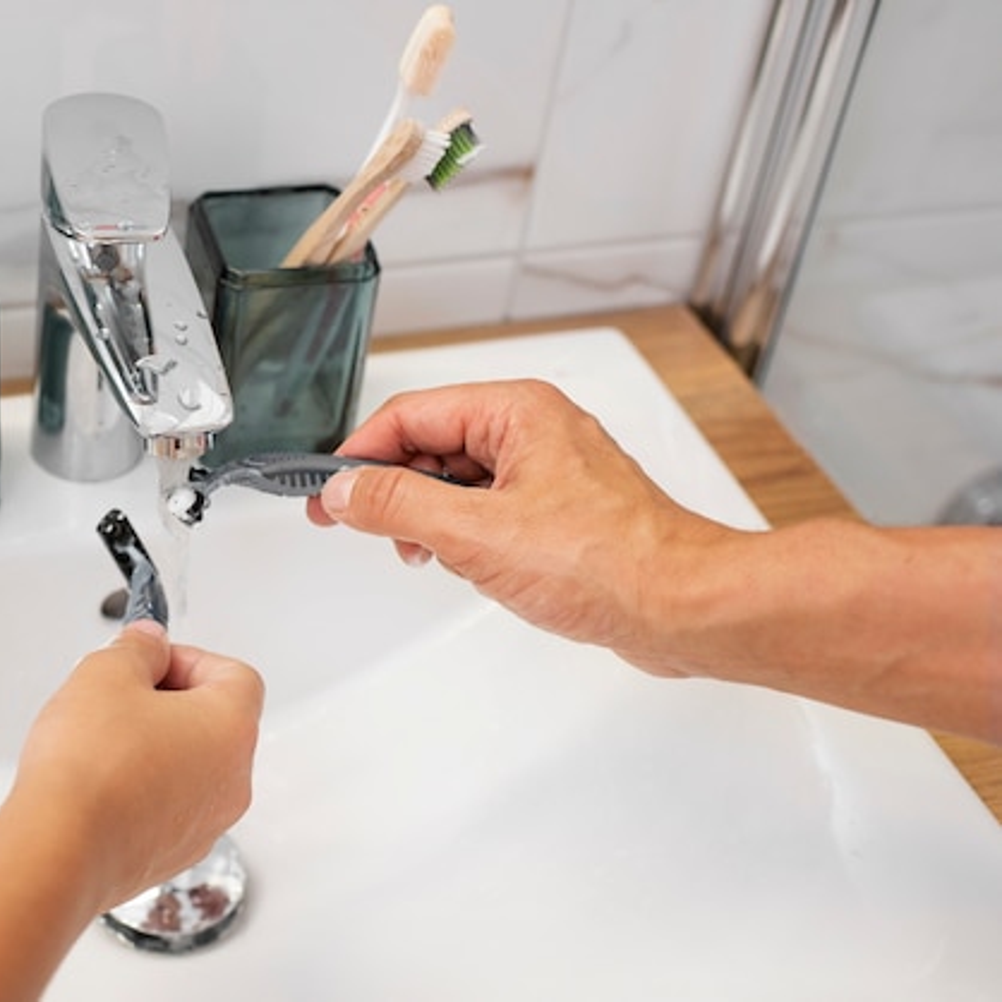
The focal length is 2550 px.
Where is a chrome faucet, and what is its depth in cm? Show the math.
Pixel: (116, 300)
Endpoints: (97, 94), (130, 468)
Size in pixels = sqrt((130 - 97)^2 + (468 - 94)^2) = 375 px
True size ≈ 13.5 cm
Depth = focal length * true size / size in pixels = 2550 * 13.5 / 375 = 91.8 cm
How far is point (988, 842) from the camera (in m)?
0.95
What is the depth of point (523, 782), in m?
1.02
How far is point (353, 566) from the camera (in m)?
1.06
